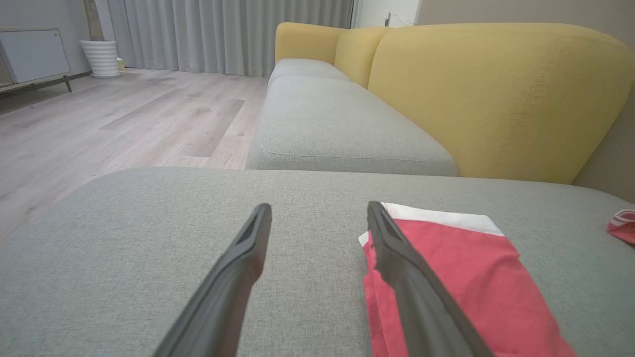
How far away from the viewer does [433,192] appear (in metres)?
0.388

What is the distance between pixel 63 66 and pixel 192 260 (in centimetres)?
277.0

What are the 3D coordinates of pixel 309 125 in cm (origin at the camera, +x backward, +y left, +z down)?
(-66.4, 2.2, -17.4)

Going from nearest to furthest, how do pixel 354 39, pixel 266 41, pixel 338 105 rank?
1. pixel 338 105
2. pixel 354 39
3. pixel 266 41

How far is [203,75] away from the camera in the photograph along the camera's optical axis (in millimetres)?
3131

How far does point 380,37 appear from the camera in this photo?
1422 millimetres

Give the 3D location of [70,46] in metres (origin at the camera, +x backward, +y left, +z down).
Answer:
(-2.274, 2.494, -1.439)

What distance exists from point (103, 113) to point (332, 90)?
1647 millimetres

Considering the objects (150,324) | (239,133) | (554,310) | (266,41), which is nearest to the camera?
(150,324)

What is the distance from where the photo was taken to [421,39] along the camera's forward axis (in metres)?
0.950

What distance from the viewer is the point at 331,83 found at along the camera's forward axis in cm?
128.9

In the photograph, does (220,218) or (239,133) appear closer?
(220,218)

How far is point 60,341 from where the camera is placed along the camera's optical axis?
16.4 cm

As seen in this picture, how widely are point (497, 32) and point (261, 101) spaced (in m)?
1.992

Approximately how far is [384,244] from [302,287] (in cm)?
15.8

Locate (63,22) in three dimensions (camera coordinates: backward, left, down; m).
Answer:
(-2.156, 2.469, -1.621)

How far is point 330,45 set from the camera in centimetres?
249.8

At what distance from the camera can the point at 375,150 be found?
0.609 metres

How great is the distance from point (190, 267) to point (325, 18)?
3.753m

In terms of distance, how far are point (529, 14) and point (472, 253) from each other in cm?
109.5

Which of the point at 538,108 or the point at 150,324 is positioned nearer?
the point at 150,324

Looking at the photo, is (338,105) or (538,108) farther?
(338,105)

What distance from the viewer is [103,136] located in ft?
4.295
